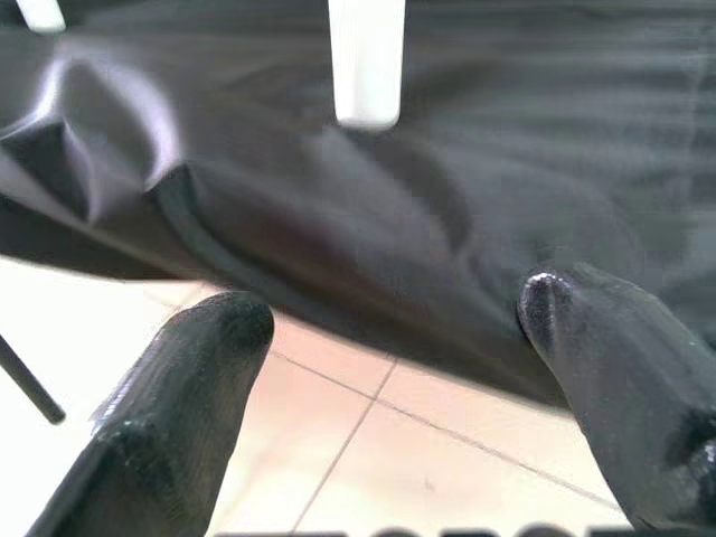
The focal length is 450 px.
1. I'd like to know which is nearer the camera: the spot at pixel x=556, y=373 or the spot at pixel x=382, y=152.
the spot at pixel x=556, y=373
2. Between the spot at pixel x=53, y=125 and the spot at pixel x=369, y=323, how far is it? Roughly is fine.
0.12 m
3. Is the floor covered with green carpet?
No, the floor is made of pale tiles.
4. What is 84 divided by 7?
84 divided by 7 is 12.
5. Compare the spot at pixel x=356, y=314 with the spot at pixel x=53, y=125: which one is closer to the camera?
the spot at pixel x=356, y=314
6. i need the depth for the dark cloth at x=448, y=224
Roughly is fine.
0.11 m
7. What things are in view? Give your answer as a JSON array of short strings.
["black sheet of material", "white strip with a rounded end", "small white tip at the top left", "thin dark rod", "pale tiled floor", "two dark gripper fingers"]
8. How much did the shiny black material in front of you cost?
I can't tell what the black material cost from a photo.
